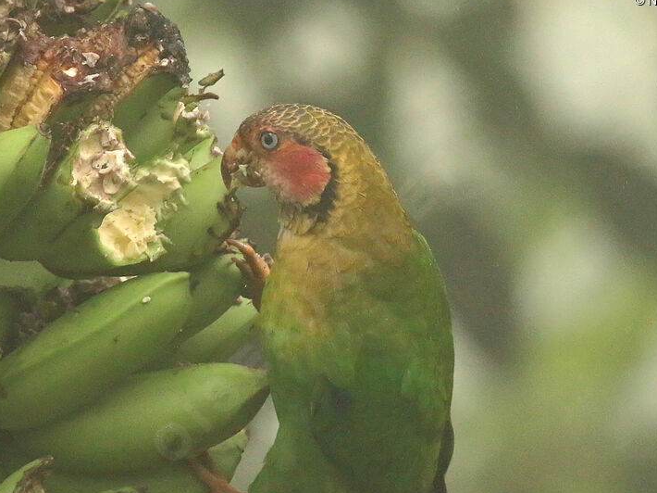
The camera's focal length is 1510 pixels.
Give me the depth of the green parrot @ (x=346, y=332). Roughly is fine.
around 71 centimeters
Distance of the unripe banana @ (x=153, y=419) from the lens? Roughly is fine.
around 63 centimeters
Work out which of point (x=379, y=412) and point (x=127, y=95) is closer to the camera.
point (x=127, y=95)
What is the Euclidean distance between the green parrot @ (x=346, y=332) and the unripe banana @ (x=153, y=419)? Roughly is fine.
around 12 centimeters
